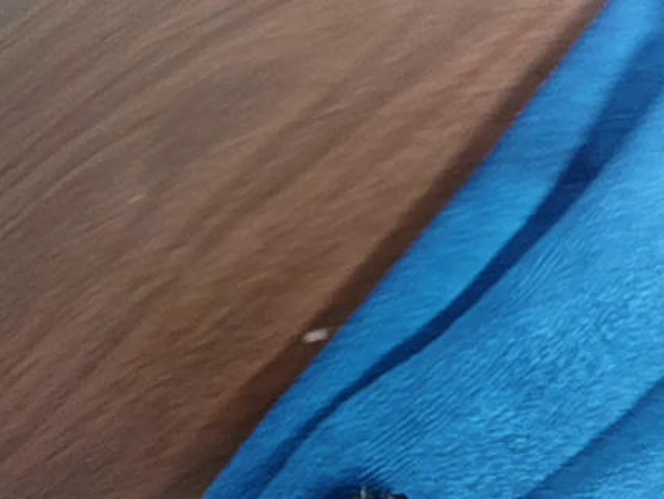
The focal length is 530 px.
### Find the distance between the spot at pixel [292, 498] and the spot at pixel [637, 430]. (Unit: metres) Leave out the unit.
0.073

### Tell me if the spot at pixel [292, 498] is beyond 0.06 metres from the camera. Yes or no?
Yes

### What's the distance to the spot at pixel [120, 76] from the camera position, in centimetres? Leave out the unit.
11.7

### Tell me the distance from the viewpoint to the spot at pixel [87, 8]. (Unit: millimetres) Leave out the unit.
121

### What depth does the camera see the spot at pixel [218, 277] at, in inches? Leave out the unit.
4.3

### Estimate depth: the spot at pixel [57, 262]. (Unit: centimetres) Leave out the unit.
10.9

